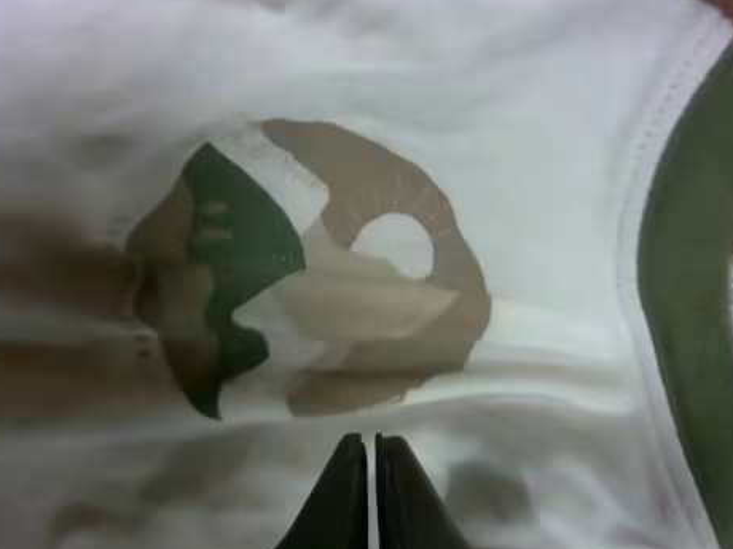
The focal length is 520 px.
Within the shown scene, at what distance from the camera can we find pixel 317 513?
0.065 m

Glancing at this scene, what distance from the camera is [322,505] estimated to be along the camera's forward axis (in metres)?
0.066

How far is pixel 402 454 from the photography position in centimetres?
8.2

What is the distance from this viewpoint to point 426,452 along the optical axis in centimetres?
12.5
